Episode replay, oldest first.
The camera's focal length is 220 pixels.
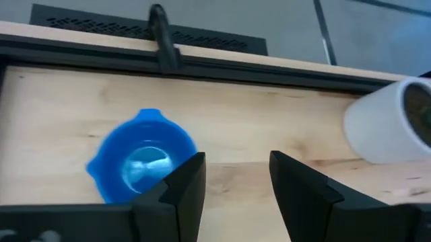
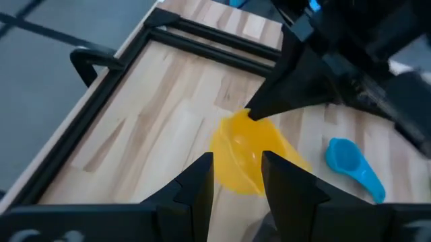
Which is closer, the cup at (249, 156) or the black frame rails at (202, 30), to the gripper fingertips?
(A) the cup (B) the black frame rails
A
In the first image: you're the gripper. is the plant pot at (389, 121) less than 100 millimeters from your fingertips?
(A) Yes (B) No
B
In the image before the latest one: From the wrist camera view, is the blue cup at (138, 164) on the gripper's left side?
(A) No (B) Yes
B
